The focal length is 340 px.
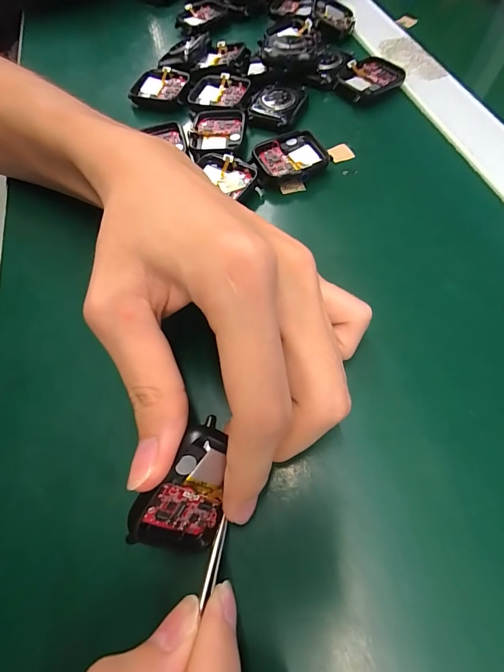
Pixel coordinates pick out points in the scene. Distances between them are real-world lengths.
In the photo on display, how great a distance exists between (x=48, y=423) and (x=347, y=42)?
1.180 feet

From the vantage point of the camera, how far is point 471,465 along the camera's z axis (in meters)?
0.253

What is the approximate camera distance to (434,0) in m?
1.113

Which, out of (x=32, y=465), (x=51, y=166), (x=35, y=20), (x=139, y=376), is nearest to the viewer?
(x=139, y=376)

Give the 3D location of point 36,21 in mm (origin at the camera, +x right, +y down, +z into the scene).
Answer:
(-238, -347, 378)

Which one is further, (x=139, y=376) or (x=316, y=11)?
(x=316, y=11)

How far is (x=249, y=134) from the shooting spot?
9.63 inches

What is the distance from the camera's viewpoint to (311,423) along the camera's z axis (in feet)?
0.386

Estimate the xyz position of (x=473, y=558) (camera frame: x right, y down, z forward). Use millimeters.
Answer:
(152, 152, 235)

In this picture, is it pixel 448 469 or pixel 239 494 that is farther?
pixel 448 469

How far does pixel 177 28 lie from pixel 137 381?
14.34 inches

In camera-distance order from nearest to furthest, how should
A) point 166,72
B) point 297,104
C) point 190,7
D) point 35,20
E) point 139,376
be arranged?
point 139,376
point 297,104
point 166,72
point 190,7
point 35,20

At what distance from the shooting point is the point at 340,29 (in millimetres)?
286

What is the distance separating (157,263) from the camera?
0.119 meters

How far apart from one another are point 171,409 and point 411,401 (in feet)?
0.752

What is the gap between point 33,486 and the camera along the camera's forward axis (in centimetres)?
14.7

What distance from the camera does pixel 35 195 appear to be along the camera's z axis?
23.6 cm

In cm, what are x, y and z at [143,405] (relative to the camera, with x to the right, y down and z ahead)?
(-3.7, 2.4, 11.6)

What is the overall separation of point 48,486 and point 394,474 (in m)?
0.246

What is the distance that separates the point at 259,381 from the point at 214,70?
10.60 inches

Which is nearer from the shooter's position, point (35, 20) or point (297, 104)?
point (297, 104)

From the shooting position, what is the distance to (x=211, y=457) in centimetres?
12.5

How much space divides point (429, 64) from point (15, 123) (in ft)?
0.975
